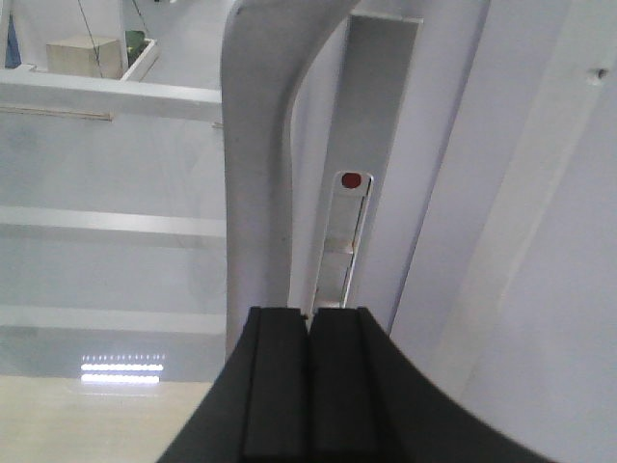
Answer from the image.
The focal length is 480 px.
depth excess of point 589,20 over point 350,422 ... 4.3 in
camera depth of point 315,425 ... 2.9 in
camera range to point 278,156 ... 6.2 in
